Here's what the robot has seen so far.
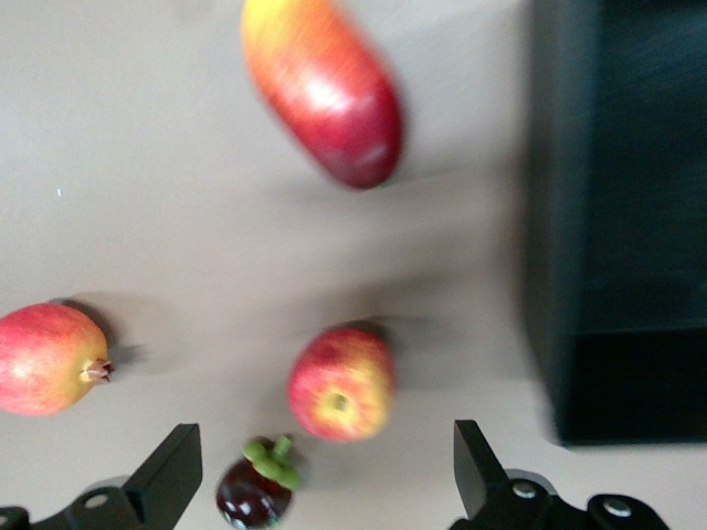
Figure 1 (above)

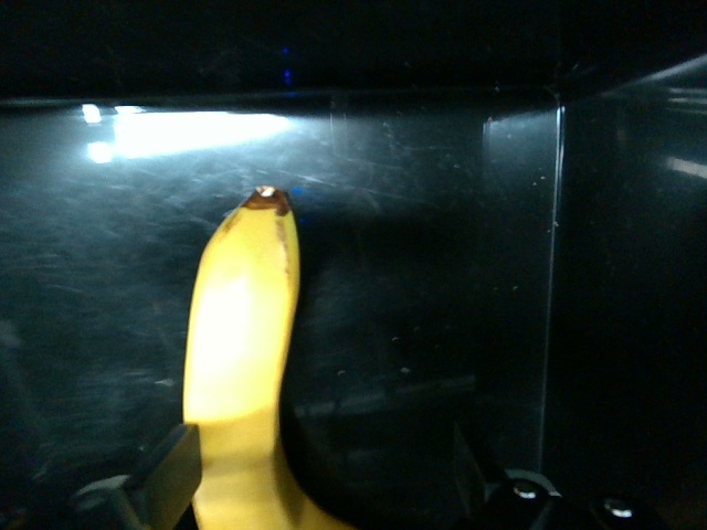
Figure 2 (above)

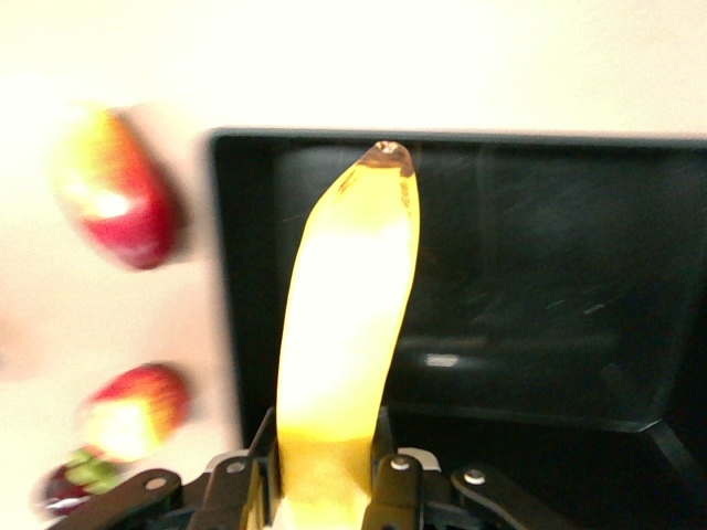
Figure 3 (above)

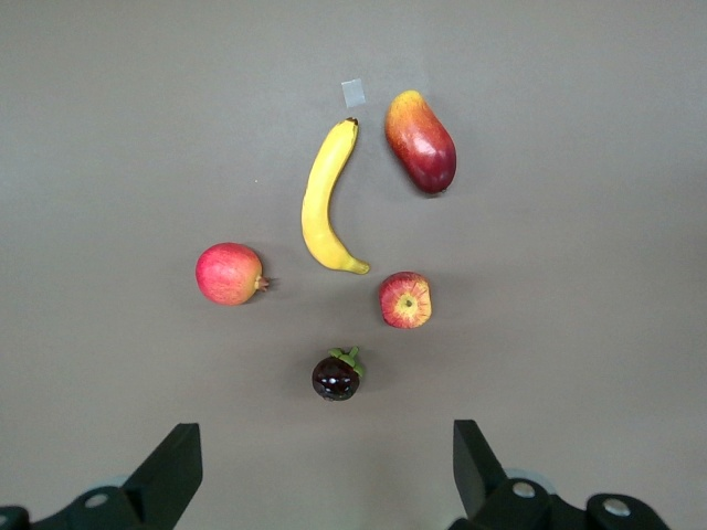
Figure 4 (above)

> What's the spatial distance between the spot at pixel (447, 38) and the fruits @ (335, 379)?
43.7 cm
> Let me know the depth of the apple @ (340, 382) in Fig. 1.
26.7 cm
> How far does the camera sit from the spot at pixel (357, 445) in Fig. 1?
36.2 cm
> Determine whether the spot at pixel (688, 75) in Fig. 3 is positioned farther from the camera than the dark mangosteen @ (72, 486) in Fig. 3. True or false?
false
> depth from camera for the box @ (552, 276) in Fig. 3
31.0 cm
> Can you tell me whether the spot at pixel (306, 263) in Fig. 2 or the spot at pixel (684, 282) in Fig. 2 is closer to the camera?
the spot at pixel (684, 282) in Fig. 2
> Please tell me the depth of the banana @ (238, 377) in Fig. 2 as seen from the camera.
14.5 cm
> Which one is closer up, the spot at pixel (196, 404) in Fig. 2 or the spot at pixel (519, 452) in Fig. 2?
the spot at pixel (196, 404) in Fig. 2
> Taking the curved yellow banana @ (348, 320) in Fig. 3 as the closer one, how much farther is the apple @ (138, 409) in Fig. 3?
21.9 cm
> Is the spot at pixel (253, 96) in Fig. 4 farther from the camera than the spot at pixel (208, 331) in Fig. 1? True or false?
true
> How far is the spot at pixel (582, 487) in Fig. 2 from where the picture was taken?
18.7 cm
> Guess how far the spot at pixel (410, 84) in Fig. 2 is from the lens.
15.6 cm
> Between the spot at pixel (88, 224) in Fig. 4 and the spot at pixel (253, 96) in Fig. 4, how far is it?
27.2 cm
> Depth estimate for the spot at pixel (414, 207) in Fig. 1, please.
28.3 cm
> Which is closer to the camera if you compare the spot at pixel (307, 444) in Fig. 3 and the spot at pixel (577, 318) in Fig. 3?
the spot at pixel (307, 444) in Fig. 3
